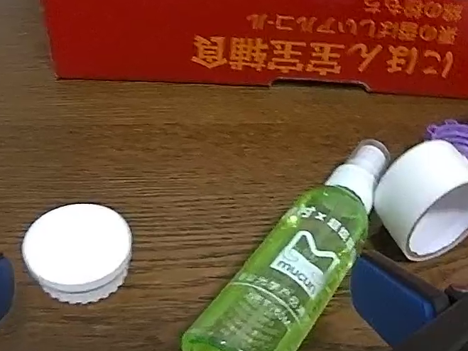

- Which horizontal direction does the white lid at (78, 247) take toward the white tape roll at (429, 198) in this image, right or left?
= right
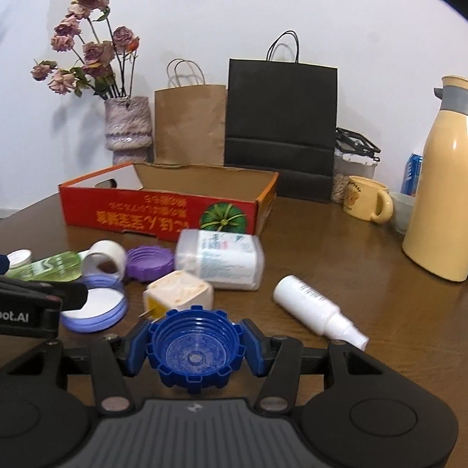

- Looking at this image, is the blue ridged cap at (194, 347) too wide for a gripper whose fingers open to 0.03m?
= yes
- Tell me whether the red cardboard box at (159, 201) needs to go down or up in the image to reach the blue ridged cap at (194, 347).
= down
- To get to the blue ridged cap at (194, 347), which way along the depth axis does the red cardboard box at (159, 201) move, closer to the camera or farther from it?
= closer
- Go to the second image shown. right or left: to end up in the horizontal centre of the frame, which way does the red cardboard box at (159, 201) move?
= right
